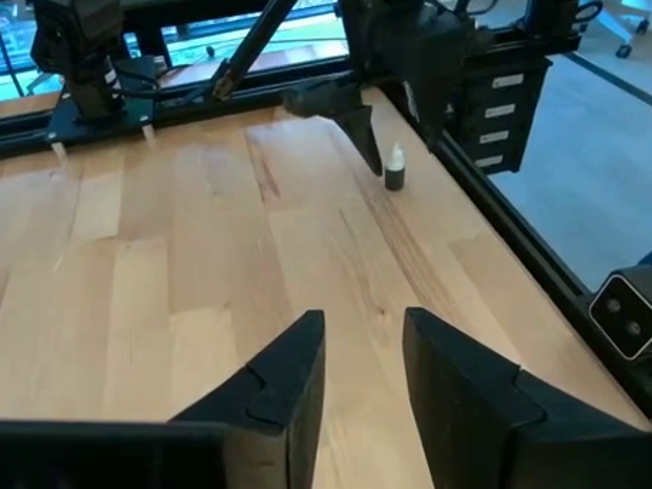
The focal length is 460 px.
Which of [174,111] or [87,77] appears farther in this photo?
[174,111]

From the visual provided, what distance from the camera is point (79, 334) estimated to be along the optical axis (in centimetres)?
35.1

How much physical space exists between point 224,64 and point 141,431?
587 millimetres

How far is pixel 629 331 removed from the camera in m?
0.295

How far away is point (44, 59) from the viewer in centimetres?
49.5

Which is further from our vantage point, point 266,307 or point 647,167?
point 647,167

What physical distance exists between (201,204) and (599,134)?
6.895 ft

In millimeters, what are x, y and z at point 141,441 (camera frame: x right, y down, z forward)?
(-14, 15, 34)

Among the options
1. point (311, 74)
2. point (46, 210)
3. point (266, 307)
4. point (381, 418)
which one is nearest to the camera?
point (381, 418)

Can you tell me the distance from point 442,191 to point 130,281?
0.996ft

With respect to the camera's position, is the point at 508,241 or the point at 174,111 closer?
the point at 508,241

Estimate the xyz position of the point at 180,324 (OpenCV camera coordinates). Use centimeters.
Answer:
(-11.4, 6.2, 35.5)

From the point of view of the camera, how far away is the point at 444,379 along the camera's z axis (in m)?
0.077

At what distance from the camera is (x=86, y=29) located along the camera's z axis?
46.7 cm

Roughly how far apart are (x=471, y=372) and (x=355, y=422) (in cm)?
24.0

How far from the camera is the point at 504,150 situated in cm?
73.5

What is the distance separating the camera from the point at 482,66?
639 millimetres

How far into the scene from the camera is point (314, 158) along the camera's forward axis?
0.512 meters

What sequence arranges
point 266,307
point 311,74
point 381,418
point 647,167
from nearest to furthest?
point 381,418
point 266,307
point 311,74
point 647,167

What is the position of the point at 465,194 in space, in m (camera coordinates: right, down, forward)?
(0.136, -0.049, 0.457)

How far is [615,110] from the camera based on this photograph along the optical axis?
2.185 m

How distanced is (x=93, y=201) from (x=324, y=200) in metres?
0.242
